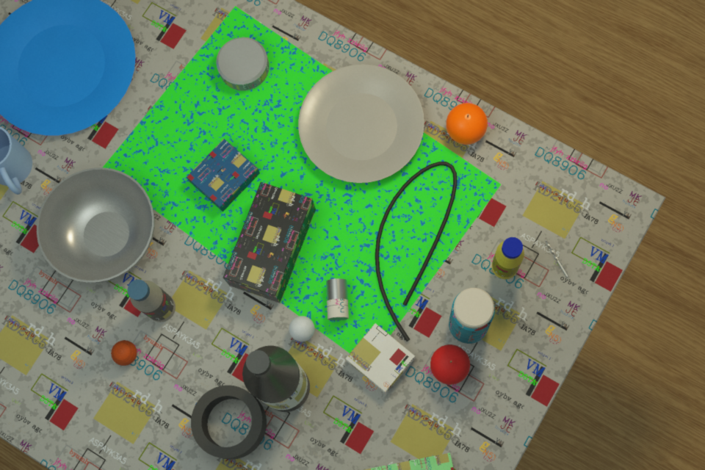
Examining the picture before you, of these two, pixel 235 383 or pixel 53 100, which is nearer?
pixel 235 383

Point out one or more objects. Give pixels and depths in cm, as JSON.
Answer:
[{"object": "plate", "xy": [63, 64], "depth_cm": 174.8}, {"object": "box", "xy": [269, 242], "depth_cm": 158.7}]

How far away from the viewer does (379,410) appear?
157.6cm

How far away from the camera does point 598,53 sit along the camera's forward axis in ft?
8.169

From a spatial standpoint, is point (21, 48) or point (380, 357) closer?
point (380, 357)

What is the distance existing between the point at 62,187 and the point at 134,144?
0.471 ft

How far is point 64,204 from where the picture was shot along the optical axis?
1.658 m

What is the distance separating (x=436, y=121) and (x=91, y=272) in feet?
1.999

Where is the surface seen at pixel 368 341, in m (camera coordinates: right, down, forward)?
(0.024, 0.164, 1.577)

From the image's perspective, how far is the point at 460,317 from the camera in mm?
1456

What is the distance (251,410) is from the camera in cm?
153.9

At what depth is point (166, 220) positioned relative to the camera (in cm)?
167.2

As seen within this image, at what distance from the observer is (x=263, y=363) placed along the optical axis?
130.1 centimetres

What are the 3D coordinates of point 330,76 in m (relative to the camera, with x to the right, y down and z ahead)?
(-0.037, -0.262, 1.697)

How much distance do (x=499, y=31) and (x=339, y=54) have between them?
900 mm

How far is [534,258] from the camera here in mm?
1623

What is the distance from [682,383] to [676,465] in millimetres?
179
